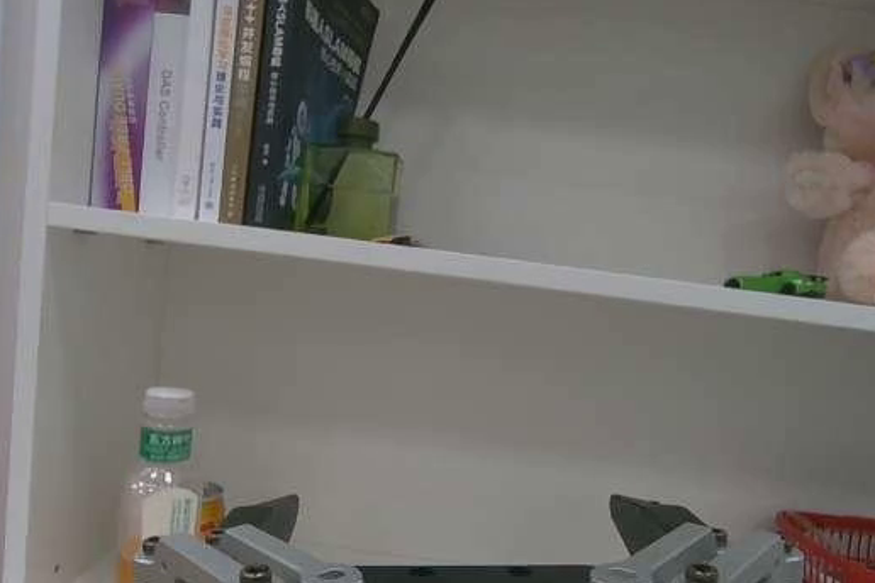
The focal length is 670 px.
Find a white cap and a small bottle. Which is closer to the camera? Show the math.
White cap: pixel (165, 404), depth: about 54.6 cm
Small bottle: pixel (348, 192), depth: about 62.0 cm
Comparison: 54.6 < 62.0
Closer: white cap
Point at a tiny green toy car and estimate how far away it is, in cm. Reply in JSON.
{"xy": [785, 282], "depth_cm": 56.2}
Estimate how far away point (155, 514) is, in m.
0.542
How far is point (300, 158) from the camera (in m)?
0.610
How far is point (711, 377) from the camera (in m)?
0.758
